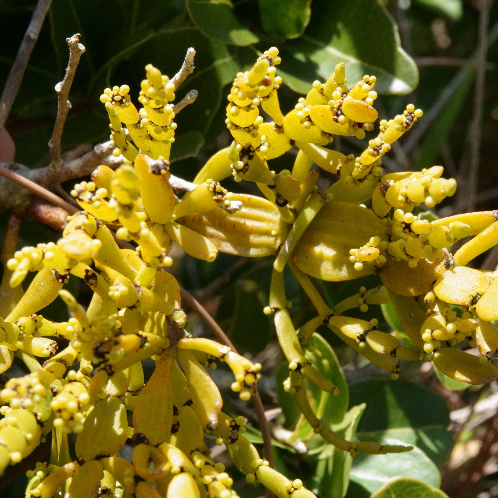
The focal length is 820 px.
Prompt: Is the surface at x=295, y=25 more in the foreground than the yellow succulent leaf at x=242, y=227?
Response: No

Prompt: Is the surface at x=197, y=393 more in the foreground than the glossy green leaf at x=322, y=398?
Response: Yes

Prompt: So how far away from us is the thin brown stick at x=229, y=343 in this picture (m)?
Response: Somewhere near 0.254 meters.

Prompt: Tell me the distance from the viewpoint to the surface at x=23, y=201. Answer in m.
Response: Around 0.269 meters.

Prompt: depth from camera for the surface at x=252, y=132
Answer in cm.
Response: Roughly 22.4 centimeters from the viewpoint.

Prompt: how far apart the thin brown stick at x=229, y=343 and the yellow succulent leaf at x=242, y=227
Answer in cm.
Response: That's roughly 3.8 centimeters.

